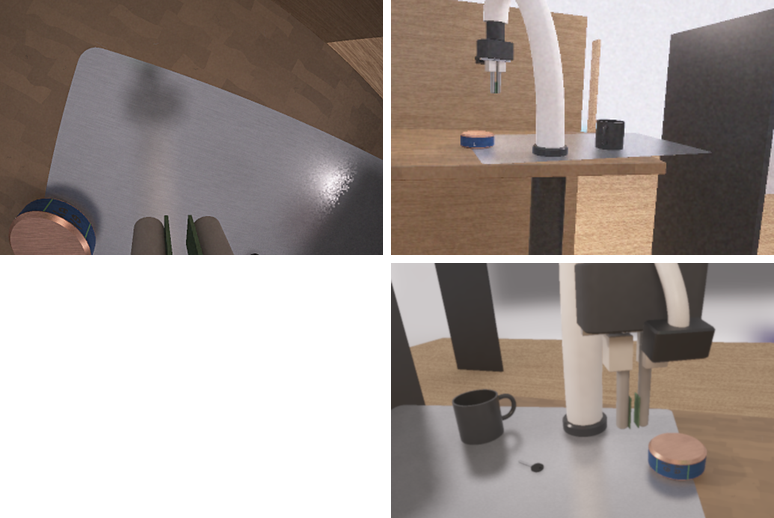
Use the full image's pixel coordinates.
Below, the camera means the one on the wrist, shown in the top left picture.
Input: How far should I advance the hand so its fingertips are level with the can in centimeters? No need to be exact.
Output: 10 centimeters
Input: I'm the arm. In my wrist camera, how far is the can above or below where I'm pointing in centimeters? No need to be exact.
Output: 8 centimeters down
Input: To get my fingers lined up with the can, which way and how far do I move sideways in centimeters? No need to be exact.
Output: 10 centimeters to the left
